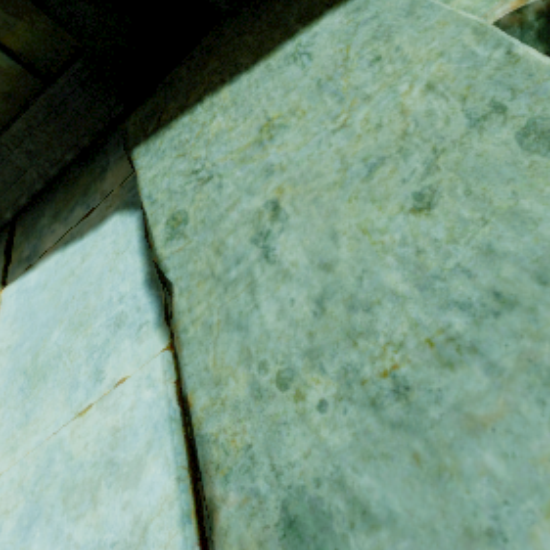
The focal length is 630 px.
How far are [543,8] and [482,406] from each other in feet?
2.93

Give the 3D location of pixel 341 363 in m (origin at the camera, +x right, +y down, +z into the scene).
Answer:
(0.09, 0.12, 1.00)

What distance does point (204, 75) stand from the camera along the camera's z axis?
1.73 metres

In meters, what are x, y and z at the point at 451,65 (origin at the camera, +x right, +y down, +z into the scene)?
(0.31, -0.38, 1.13)

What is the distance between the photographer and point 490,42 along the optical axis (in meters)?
1.10

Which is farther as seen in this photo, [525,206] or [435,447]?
[525,206]

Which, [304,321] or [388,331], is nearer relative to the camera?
[388,331]

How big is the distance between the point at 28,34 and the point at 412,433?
2145 mm

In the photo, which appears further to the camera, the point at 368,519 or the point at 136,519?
the point at 136,519

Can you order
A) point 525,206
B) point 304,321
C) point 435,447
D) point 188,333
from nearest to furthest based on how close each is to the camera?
point 435,447 → point 525,206 → point 304,321 → point 188,333

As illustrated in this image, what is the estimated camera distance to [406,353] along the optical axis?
37.2 inches

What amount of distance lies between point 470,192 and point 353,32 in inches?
22.4

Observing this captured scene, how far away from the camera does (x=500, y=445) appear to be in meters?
0.82

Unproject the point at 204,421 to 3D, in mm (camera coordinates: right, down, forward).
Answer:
(-127, 234, 1124)

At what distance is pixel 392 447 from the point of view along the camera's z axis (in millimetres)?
899

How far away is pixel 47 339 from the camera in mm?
1930

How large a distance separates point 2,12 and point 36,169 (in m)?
0.65

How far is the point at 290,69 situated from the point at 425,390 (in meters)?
0.85

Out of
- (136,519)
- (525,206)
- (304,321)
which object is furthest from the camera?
(136,519)

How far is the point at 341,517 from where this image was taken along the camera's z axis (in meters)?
0.90

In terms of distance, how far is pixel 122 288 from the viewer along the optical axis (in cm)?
180

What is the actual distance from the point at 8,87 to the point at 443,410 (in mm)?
2237

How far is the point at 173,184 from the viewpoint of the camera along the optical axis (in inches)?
61.1
